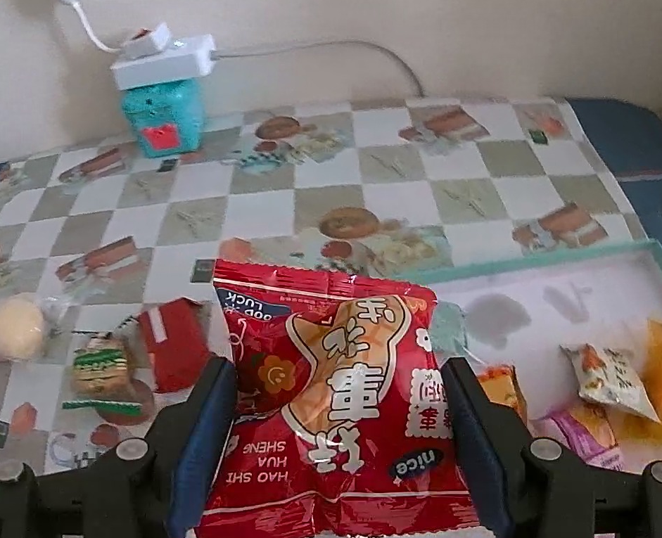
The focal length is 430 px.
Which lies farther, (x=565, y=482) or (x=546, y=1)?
(x=546, y=1)

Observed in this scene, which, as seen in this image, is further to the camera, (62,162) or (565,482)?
(62,162)

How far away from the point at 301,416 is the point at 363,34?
467mm

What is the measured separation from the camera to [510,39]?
1.479ft

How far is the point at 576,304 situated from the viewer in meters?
0.32

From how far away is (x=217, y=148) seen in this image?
477mm

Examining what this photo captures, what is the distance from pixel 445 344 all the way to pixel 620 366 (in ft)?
0.45

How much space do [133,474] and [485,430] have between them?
0.225 feet

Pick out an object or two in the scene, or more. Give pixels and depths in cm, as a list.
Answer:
- slick checked vinyl tablecloth [265,194]: 41.9 cm

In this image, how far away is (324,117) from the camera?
491 mm

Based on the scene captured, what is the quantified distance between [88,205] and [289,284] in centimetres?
42.1

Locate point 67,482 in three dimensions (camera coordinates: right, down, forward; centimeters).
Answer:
(-5.1, 4.2, 6.5)

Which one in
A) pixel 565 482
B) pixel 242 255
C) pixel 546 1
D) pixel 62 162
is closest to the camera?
pixel 565 482

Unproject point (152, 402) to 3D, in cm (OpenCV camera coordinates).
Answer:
(-13.4, 10.1, 29.4)

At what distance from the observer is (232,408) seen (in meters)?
0.10

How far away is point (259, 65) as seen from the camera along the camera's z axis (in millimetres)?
467

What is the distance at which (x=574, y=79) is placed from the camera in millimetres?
489

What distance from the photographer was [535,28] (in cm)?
43.5
